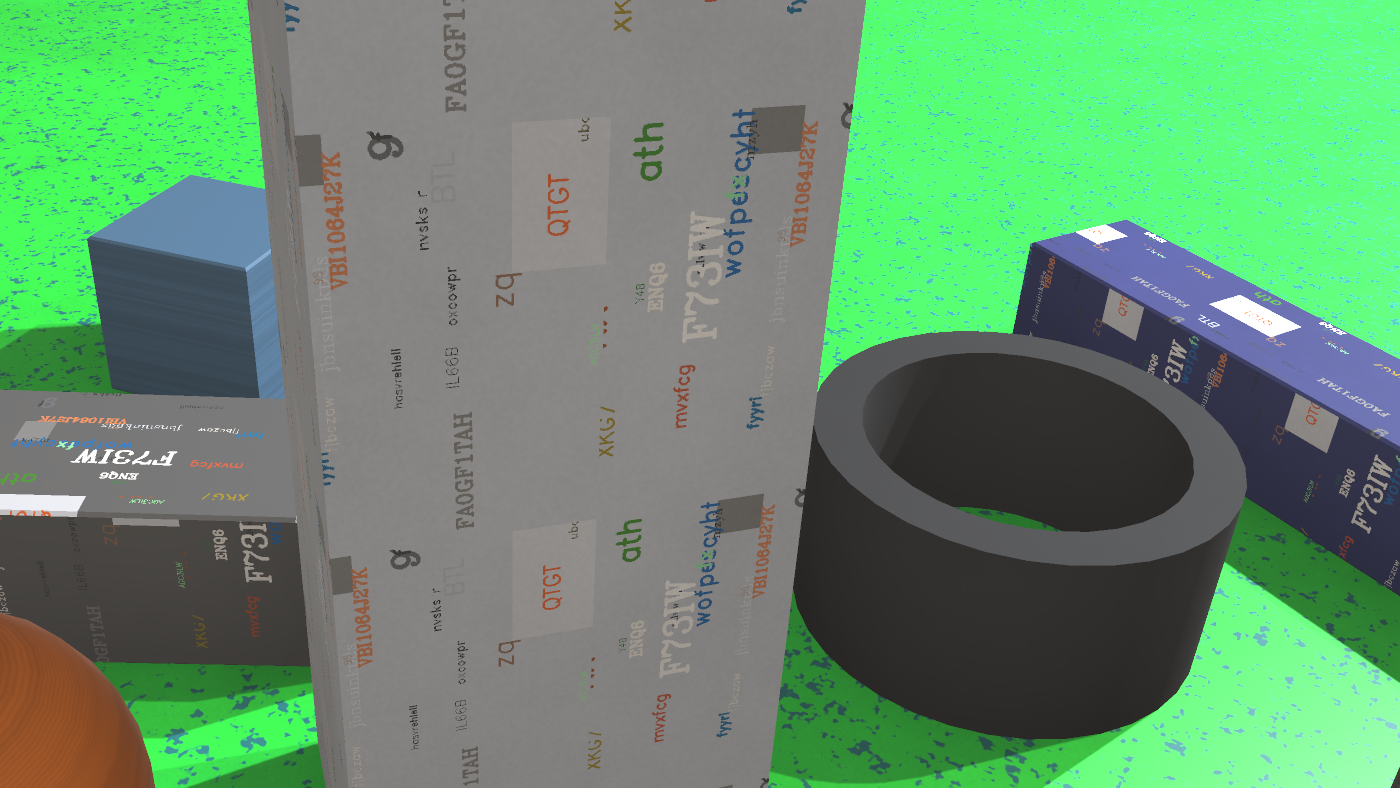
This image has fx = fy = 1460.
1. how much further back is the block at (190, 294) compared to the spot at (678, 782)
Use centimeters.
Around 14.9 centimeters, I think.
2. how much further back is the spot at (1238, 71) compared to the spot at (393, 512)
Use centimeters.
Around 55.0 centimeters, I think.
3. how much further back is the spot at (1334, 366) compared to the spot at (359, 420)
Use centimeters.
Around 21.0 centimeters, I think.
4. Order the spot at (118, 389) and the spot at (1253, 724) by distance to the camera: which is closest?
The spot at (1253, 724) is in front.
